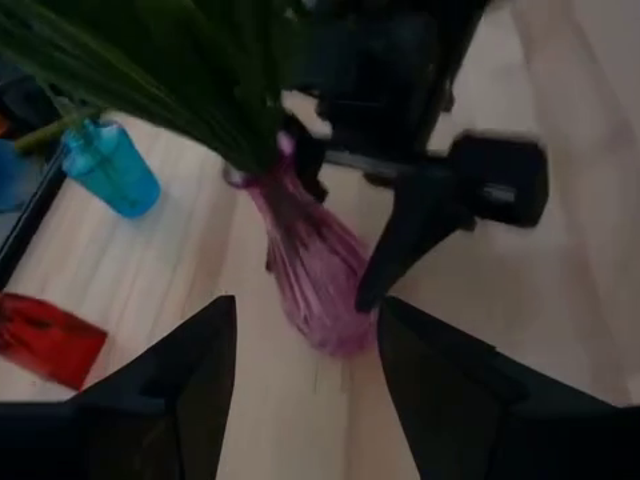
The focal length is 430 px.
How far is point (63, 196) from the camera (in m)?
0.536
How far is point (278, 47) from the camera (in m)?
0.140
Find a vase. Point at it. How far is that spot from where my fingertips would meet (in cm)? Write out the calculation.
Where the fingertips would meet: pixel (313, 319), depth ≈ 11.0 cm
Vase: pixel (311, 268), depth ≈ 22.1 cm
Ahead = object depth - fingertip depth = 22.1 - 11.0 = 11.1 cm
Right of the fingertips ≈ 0.9 cm
Down from the fingertips ≈ -0.6 cm
Total distance = sqrt(ahead^2 + right^2 + down^2) = sqrt(11.1^2 + 0.9^2 + (-0.6)^2) = 11.2 cm
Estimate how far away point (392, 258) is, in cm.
22.0
